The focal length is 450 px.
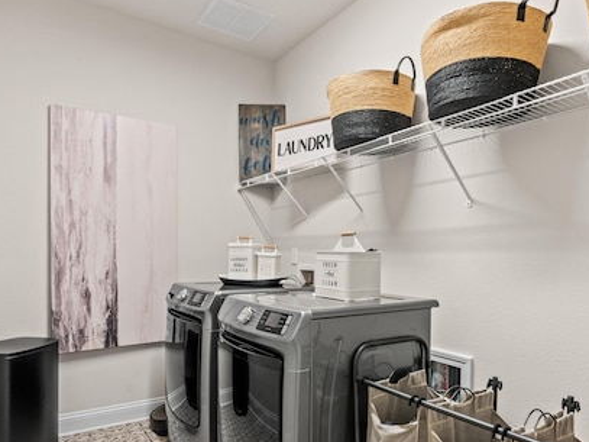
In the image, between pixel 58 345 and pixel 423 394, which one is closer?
pixel 423 394

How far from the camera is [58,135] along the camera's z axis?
116 inches

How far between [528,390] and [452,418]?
591 mm

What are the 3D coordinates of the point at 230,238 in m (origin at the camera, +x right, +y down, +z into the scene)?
(-0.49, 0.14, 3.55)

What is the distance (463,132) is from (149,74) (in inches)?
89.1

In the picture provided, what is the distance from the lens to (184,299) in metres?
2.49

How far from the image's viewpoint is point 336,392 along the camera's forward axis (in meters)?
1.54

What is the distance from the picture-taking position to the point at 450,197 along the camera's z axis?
2.08 meters

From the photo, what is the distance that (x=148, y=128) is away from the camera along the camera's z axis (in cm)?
323

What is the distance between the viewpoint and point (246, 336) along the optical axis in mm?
1692

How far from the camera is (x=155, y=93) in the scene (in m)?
3.31

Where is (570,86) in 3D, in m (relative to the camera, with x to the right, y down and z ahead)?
(1.02, -0.50, 1.63)

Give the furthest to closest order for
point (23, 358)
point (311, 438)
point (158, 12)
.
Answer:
point (158, 12) → point (23, 358) → point (311, 438)

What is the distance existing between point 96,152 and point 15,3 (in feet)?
3.07

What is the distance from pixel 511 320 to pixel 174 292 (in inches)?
72.5

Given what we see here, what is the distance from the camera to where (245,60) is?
3690mm

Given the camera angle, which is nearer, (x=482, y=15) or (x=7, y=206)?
(x=482, y=15)

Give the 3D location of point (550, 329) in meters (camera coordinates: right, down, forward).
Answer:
(0.97, 0.41, 1.61)

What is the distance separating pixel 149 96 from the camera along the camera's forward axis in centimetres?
329

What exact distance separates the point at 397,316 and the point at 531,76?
3.23 feet

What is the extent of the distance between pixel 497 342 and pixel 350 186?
1.31m

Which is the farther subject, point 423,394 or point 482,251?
point 482,251

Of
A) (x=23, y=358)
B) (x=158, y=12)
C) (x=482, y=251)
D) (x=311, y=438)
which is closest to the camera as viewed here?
(x=311, y=438)
